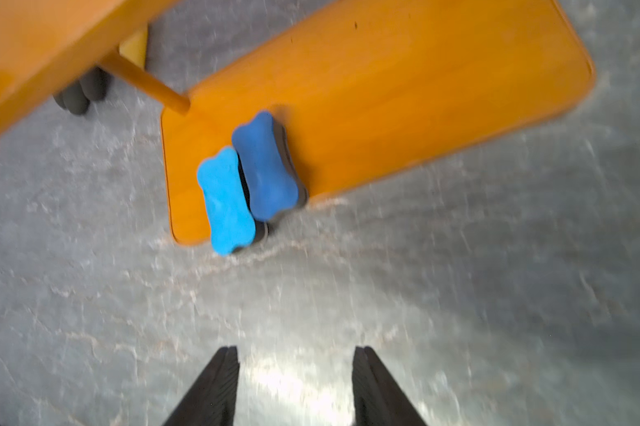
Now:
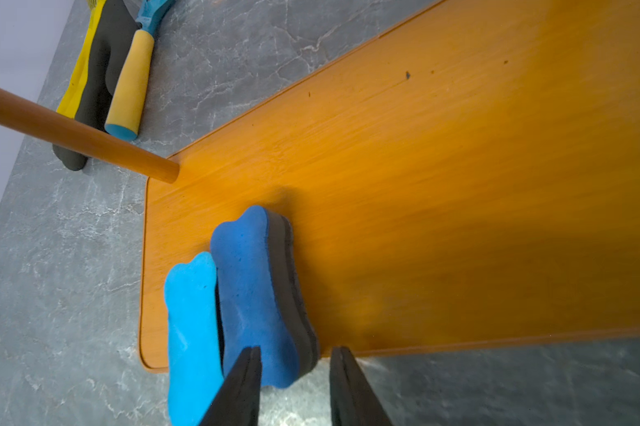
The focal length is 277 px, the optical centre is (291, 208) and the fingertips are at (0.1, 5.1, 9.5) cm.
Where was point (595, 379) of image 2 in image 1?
[449, 179]
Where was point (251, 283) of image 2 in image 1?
[264, 156]
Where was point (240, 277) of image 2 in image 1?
[256, 155]
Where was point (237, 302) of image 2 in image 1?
[255, 169]
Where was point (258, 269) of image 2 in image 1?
[269, 147]
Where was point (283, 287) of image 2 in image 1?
[284, 159]
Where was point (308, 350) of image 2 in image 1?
[303, 192]
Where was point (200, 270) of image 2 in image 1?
[225, 157]
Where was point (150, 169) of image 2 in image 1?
[169, 99]
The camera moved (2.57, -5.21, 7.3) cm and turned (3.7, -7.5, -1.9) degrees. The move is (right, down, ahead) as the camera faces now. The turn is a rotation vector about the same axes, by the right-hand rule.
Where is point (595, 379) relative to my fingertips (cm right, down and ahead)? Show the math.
Match in image 1: (449, 179)
Lens distortion: small, but non-square pixels can throw off triangulation
Estimated depth ≈ 8.5 cm
Right of the camera ≈ 9.4 cm
Down from the camera ≈ 5.0 cm
From the fingertips = (right, down, depth) - fingertips = (9.4, 5.0, 8.5) - (0.1, 5.1, 9.5) = (9.3, -0.1, -1.0) cm
Would the fingertips close on that exact spot? no
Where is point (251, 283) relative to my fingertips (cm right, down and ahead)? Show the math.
Match in image 1: (264, 156)
Lens distortion: small, but non-square pixels can throw off triangulation
Estimated depth ≈ 11.9 cm
Right of the camera ≈ -1.8 cm
Down from the camera ≈ 3.0 cm
From the fingertips = (right, down, depth) - fingertips = (-1.8, 3.0, 11.9) - (0.1, 5.1, 9.5) = (-1.9, -2.1, 2.4) cm
Would the fingertips close on that exact spot? no
